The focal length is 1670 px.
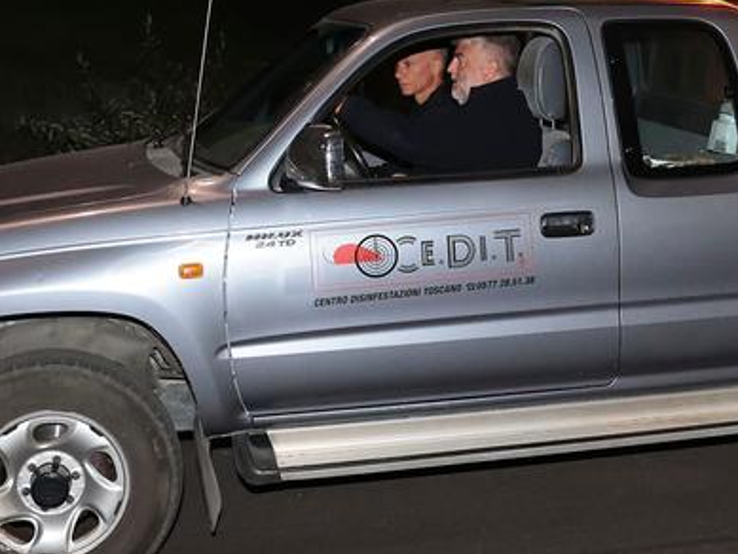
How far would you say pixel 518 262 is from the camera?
581 cm

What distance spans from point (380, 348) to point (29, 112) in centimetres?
1546

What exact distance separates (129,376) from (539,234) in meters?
1.47

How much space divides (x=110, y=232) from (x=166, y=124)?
7480mm

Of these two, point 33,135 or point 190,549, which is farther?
point 33,135

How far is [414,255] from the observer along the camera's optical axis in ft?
18.9

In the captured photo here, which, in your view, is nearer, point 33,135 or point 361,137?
point 361,137

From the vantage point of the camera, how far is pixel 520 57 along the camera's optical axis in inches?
257

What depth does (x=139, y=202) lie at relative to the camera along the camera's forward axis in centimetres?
575

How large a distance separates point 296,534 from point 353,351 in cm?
100

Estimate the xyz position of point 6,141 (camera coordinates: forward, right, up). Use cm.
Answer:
(1804, -380, 144)

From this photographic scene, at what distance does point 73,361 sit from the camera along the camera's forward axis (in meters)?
5.68

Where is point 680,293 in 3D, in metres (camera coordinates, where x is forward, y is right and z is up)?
(5.94, 1.12, -0.06)

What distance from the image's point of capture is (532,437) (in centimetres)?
587

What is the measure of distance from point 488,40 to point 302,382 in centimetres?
145

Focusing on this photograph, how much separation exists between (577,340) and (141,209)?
5.17 feet

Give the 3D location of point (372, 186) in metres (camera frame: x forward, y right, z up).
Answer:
(5.77, 0.01, 0.31)

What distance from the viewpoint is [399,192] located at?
5.77 m

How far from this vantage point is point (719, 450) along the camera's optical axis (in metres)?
7.22

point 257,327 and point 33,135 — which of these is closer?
point 257,327

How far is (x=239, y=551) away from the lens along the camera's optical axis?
6.26 m
